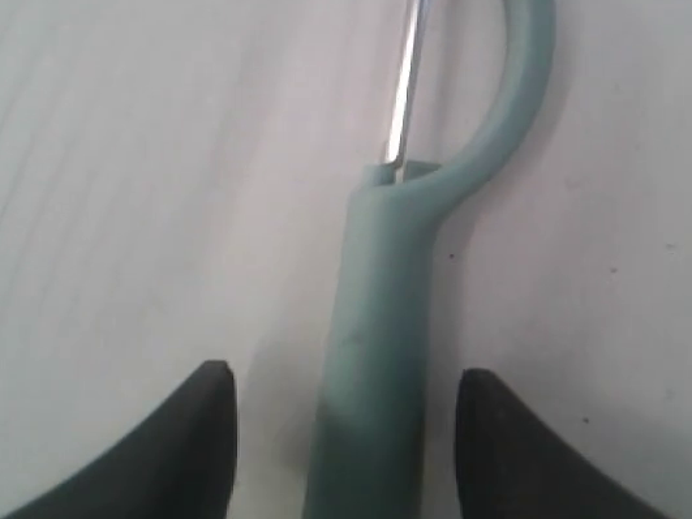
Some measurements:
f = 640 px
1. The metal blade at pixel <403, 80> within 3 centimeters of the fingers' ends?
No
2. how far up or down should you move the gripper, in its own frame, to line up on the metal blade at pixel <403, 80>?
Up by 5.9 centimeters
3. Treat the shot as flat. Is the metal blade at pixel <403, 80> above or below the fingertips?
Above
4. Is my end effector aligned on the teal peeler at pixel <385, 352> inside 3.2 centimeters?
Yes
